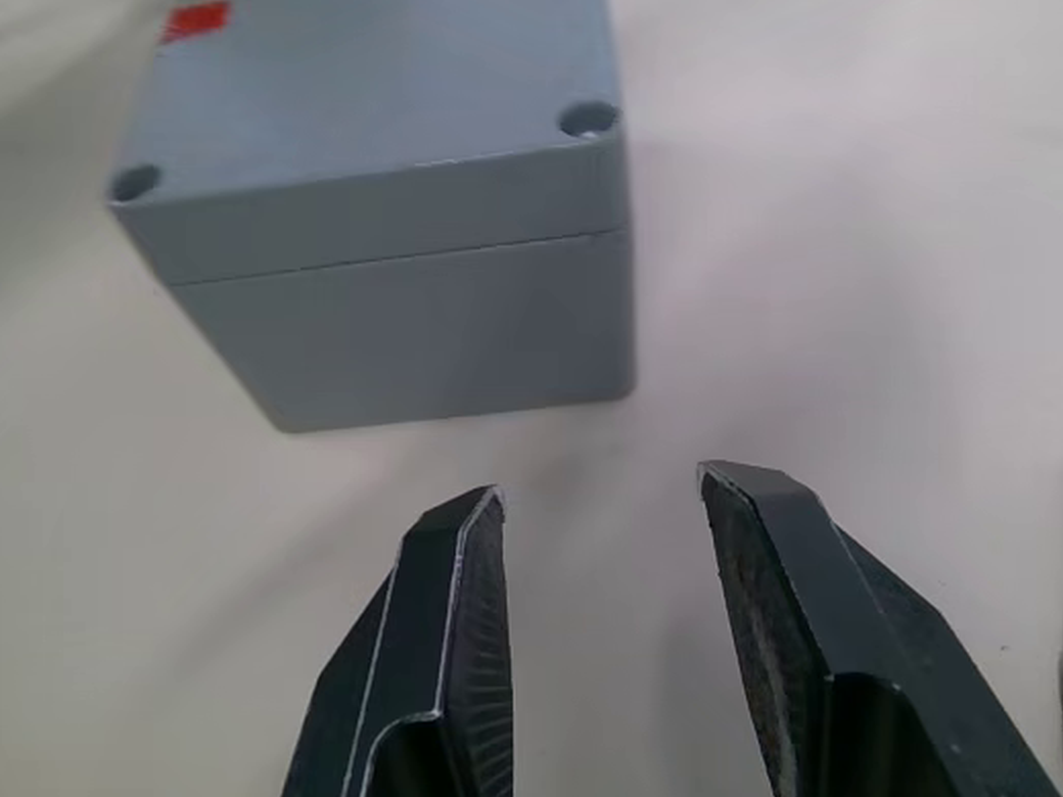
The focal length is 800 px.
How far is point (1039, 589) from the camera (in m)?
0.120
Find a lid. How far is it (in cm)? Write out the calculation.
Position in the image: (373, 82)
Endpoints: (134, 125), (615, 90)
Size in pixels = sqrt((615 - 134)**2 + (125 - 90)**2) = 482 px
True size ~ 6.8 cm
Depth = focal length * true size / size in pixels = 800 * 6.8 / 482 = 11.3 cm
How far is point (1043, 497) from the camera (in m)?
0.128
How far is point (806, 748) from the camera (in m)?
0.066
